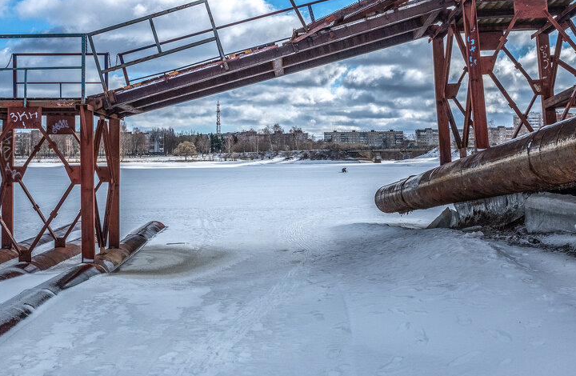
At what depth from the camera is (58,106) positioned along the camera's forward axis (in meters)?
10.2

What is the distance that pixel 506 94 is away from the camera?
36.0 ft

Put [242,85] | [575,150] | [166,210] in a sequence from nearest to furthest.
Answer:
[575,150] → [242,85] → [166,210]

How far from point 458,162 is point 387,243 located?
2057 mm

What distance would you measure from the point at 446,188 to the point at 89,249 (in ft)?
22.8

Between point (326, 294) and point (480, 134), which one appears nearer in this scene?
point (326, 294)

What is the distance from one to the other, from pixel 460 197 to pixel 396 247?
5.32 feet

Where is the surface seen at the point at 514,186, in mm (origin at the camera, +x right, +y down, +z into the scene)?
(3554, -40, 8596)

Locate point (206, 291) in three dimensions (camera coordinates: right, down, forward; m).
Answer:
(-1.22, 1.53, 8.03)

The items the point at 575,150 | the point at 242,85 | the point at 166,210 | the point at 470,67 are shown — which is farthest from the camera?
the point at 166,210

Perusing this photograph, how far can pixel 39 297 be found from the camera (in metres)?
6.80

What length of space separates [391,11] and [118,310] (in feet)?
25.0

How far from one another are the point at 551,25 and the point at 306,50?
5321 millimetres

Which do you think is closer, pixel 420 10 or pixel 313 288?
pixel 313 288

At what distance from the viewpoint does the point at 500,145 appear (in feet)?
29.1

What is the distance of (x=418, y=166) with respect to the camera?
179ft

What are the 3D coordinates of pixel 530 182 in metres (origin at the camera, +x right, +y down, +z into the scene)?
(3.59, -0.11, 8.12)

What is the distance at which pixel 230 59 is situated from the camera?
1036cm

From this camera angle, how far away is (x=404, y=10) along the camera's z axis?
10.4 meters

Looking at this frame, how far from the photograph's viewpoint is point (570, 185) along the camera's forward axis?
26.2 feet

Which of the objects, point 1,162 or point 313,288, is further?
point 1,162

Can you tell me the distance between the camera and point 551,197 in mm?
8368

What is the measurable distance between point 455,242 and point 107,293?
535 cm
